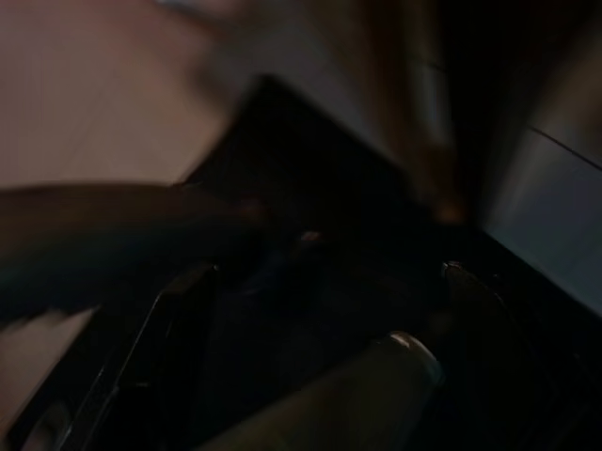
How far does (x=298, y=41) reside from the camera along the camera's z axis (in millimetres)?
850

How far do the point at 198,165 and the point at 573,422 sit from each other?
85.4cm

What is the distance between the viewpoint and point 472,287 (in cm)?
9.5

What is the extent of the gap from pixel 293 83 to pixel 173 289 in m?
0.811

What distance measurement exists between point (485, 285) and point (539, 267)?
0.576 m

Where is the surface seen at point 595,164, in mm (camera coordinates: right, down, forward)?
(444, -85, 568)

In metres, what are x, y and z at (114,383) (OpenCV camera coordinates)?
(-0.034, 0.029, 0.067)

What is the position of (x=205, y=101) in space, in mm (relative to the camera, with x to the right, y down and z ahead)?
(-237, -294, 919)

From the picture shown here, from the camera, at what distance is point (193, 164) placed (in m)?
0.883

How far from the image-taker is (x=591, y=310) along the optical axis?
21.02 inches

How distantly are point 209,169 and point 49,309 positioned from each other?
0.645 metres

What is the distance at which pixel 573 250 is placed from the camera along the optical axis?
558mm

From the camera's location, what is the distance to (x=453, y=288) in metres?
0.106

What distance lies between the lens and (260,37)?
89.3cm

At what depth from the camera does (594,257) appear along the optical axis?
54.6 cm

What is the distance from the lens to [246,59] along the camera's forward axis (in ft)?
2.934
